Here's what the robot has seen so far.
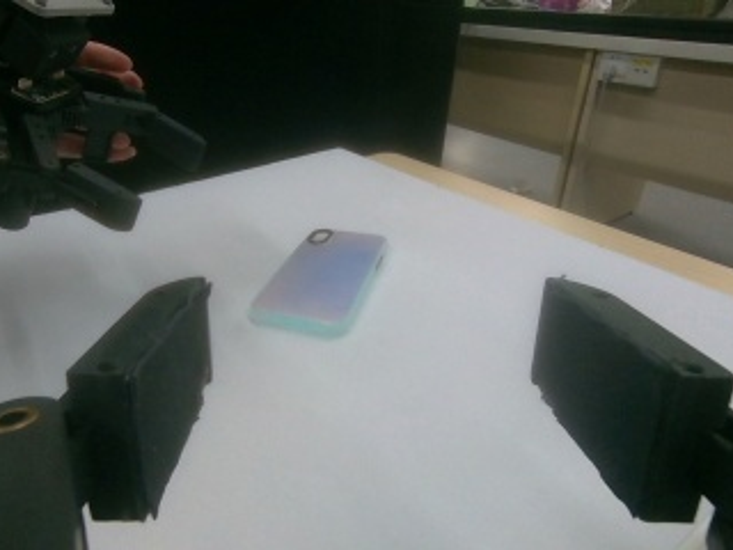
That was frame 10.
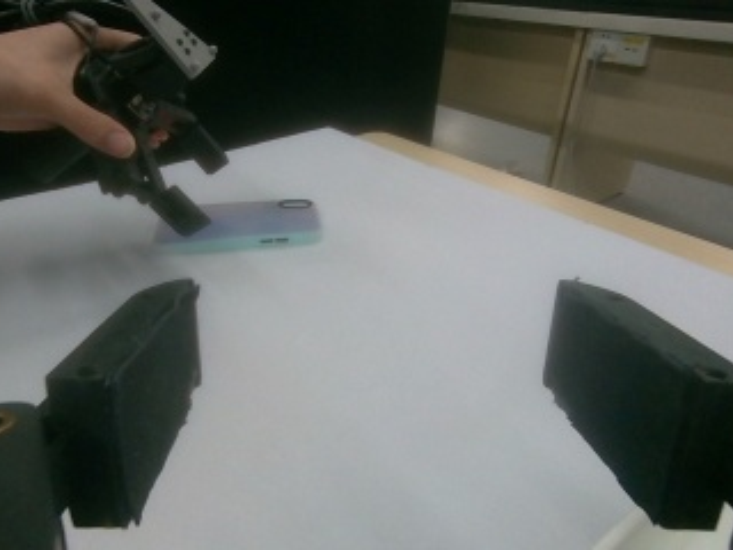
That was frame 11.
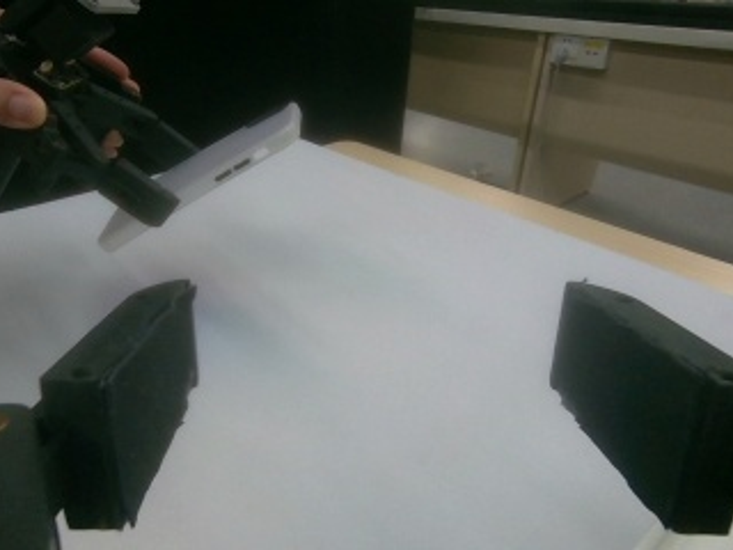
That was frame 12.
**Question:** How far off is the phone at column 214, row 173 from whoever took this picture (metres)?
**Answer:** It's about 0.285 meters away.

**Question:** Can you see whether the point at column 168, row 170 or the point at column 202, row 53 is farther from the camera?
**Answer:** The point at column 202, row 53, by depth.

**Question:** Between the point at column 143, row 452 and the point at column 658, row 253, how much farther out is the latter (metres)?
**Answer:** 0.418 meters farther.

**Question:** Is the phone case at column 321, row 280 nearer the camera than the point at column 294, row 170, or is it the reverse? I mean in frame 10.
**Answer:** It's the phone case at column 321, row 280.

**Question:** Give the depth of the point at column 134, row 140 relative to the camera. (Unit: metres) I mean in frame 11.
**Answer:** I'd say 0.308 meters.

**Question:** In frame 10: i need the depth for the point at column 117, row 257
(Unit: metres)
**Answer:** The depth is 0.430 meters.

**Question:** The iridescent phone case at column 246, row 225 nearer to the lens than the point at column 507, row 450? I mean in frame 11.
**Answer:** no

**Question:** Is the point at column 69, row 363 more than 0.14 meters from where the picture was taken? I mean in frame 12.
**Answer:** no

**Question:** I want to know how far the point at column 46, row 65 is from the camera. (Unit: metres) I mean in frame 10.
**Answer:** I'd estimate 0.276 meters.

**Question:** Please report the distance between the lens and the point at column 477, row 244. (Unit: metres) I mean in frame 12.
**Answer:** Around 0.456 meters.

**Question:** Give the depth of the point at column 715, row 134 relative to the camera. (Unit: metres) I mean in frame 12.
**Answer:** It's 1.390 meters away.

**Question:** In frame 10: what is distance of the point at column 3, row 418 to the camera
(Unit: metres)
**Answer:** Depth: 0.059 meters.

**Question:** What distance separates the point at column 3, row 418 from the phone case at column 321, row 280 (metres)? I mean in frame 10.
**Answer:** Straight line: 0.346 meters.

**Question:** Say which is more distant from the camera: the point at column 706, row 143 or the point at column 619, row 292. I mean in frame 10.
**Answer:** The point at column 706, row 143 is farther.

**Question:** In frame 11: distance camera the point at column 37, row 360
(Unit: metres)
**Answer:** The point at column 37, row 360 sits about 0.292 meters away.

